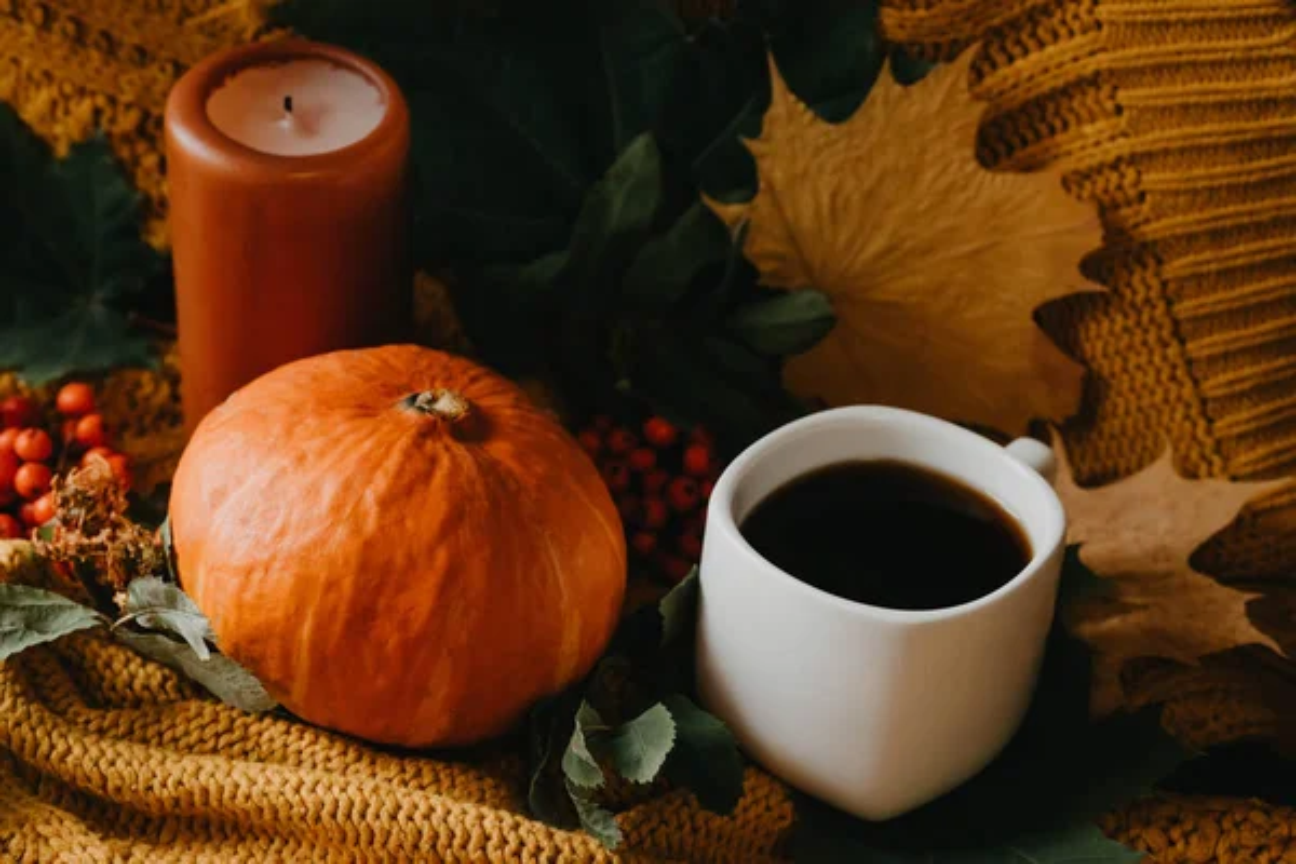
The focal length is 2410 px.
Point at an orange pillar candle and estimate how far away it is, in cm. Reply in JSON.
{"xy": [284, 212], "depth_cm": 65.5}
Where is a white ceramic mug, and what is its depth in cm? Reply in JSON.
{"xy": [862, 657], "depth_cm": 58.5}
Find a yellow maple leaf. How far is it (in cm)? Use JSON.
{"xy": [916, 255], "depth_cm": 71.0}
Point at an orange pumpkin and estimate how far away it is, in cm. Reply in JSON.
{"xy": [396, 545], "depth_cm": 60.0}
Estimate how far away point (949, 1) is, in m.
0.701
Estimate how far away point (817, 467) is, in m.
0.640
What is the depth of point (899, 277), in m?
0.713
